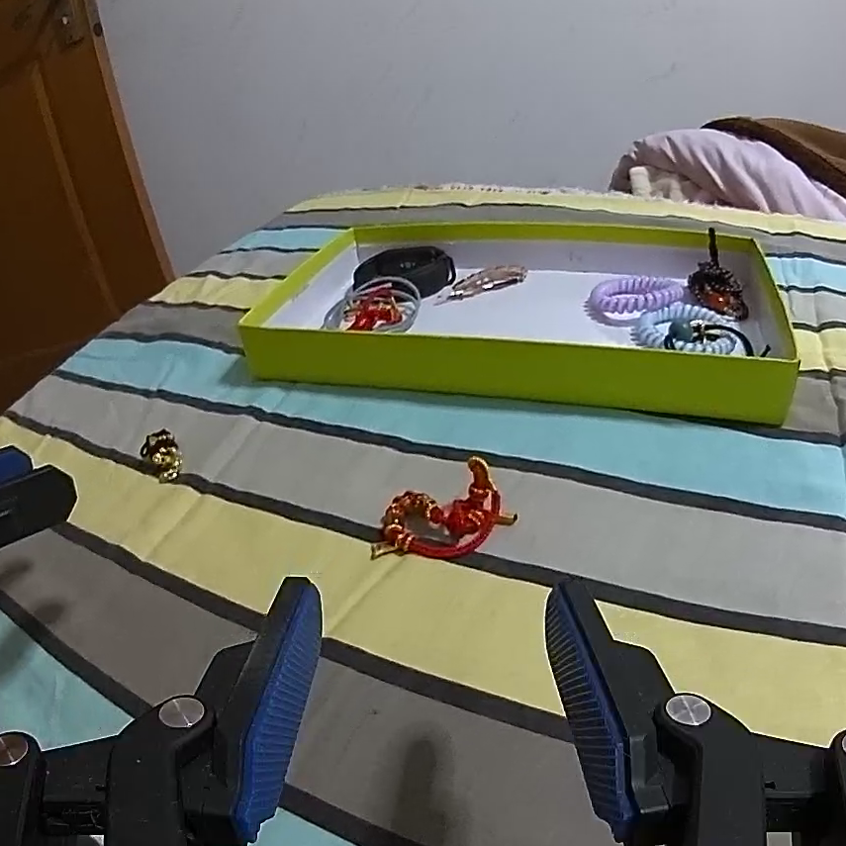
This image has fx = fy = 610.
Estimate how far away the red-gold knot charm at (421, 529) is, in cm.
22.7
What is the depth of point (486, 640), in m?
0.187
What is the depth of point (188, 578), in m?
0.224
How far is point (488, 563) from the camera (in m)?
0.212
